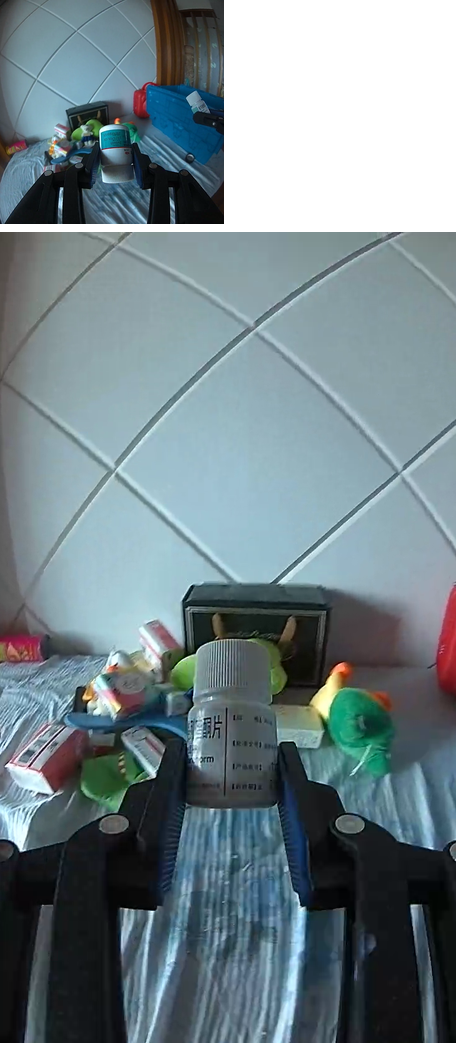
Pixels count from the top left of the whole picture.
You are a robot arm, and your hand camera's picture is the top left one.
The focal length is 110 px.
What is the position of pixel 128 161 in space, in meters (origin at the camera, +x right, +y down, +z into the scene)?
(0.016, 0.049, 0.096)

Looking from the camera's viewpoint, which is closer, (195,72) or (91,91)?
(91,91)

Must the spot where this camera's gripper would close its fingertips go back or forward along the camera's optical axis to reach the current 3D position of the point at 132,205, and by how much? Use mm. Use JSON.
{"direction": "forward", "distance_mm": 140}

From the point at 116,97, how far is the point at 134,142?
42.2 cm

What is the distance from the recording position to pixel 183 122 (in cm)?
43.6

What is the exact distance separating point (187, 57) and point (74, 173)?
166.9 centimetres

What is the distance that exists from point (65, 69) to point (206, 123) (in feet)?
2.460

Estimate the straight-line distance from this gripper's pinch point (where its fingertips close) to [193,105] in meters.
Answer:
0.132

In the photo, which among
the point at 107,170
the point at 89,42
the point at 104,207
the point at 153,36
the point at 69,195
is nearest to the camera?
the point at 69,195

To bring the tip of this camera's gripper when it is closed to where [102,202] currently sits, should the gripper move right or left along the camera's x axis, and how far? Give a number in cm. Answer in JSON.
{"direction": "left", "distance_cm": 4.6}

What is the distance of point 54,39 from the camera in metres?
0.508

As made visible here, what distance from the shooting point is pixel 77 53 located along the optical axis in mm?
626

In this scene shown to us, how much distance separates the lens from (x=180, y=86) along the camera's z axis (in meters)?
0.791

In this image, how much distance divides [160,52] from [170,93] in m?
0.590

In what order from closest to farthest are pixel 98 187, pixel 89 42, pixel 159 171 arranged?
1. pixel 159 171
2. pixel 98 187
3. pixel 89 42

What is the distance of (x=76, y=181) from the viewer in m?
0.058

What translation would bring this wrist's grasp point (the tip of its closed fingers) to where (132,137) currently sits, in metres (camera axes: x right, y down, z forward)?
(0.114, 0.108, 0.469)

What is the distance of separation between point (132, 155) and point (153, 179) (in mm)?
40

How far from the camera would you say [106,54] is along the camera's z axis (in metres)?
0.723

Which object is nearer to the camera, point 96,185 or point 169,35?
point 96,185

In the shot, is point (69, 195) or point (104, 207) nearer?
point (69, 195)

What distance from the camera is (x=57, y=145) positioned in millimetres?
446

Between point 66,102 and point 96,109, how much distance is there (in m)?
0.230

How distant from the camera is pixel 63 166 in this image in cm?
42.3

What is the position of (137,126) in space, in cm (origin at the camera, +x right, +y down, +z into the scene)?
(19.0, 10.8, 78.1)

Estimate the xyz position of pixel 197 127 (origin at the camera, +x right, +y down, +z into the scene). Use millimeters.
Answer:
(377, 62, 356)

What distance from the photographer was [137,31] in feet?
2.482
